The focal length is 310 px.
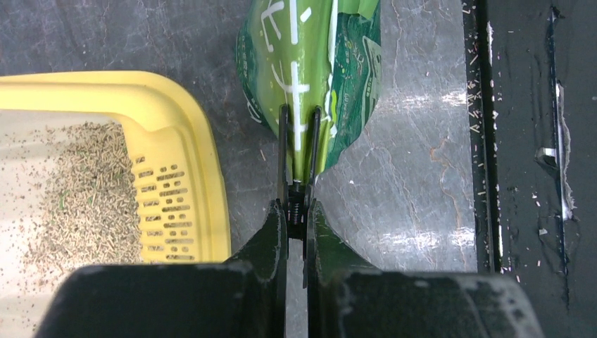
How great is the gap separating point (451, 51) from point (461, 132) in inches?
3.33

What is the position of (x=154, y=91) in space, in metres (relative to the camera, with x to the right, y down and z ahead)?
(-0.117, -0.061, 0.238)

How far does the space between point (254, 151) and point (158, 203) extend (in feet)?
0.376

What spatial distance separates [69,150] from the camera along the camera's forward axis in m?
0.334

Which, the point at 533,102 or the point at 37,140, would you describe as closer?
the point at 533,102

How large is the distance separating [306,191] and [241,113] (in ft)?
0.682

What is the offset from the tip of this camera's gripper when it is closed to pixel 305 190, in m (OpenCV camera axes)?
(0.003, -0.009, -0.006)

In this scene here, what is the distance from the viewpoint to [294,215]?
0.127m

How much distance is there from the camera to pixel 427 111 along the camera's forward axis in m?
0.315

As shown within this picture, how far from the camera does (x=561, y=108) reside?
0.988 ft

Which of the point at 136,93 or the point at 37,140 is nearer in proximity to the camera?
the point at 136,93

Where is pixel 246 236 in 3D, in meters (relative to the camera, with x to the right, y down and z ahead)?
(-0.062, 0.072, 0.327)

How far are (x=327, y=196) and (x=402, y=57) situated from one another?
16.5cm

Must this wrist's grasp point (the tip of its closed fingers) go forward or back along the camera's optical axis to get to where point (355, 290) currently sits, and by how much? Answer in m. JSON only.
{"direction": "back", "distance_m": 0.117}

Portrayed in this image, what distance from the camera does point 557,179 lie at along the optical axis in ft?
0.998

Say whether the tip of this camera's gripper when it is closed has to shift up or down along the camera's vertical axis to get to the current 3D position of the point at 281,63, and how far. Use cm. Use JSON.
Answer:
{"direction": "up", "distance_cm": 6.8}

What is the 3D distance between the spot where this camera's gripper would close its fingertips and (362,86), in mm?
119

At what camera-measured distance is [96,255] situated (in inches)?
13.15

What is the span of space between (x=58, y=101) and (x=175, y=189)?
0.106 m

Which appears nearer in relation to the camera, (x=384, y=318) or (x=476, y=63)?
(x=384, y=318)

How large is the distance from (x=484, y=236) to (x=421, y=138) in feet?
0.398

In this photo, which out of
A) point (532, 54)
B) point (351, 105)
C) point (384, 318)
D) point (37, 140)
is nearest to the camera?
point (384, 318)

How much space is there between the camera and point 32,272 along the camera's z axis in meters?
0.339

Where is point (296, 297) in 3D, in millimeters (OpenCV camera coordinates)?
(-2, 39, 92)

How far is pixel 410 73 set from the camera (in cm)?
31.5

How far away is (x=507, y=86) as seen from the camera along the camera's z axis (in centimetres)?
30.9

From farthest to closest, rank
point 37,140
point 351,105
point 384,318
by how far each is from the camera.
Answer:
1. point 37,140
2. point 351,105
3. point 384,318
